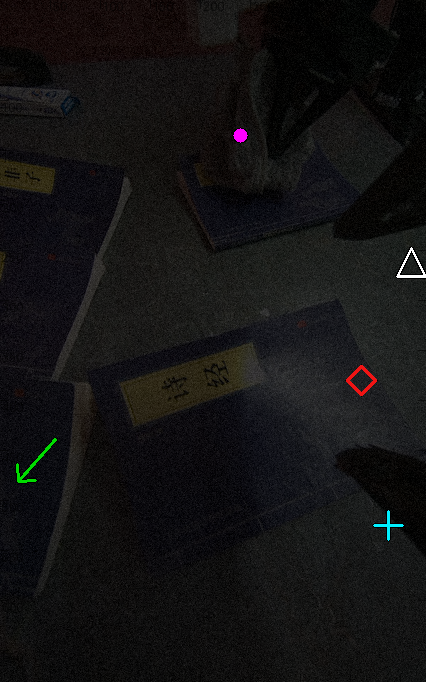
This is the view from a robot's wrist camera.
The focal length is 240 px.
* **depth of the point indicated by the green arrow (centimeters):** 16.5
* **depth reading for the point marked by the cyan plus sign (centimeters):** 16.4
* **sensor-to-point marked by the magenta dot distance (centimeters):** 24.3
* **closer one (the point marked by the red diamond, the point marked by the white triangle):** point marked by the red diamond
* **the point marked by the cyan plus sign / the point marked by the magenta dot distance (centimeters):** 35.7
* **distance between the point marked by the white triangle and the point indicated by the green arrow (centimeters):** 38.6
